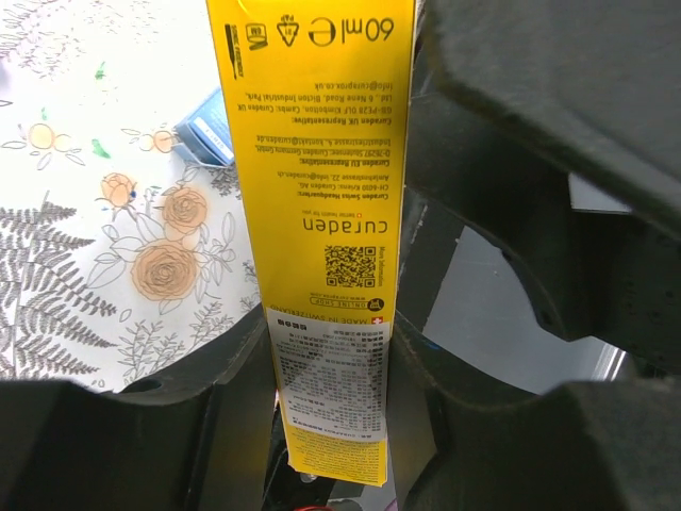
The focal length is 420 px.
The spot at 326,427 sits 5.3 inches from the camera.
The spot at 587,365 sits 21.1 inches from the camera.
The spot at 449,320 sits 16.4 inches from the camera.
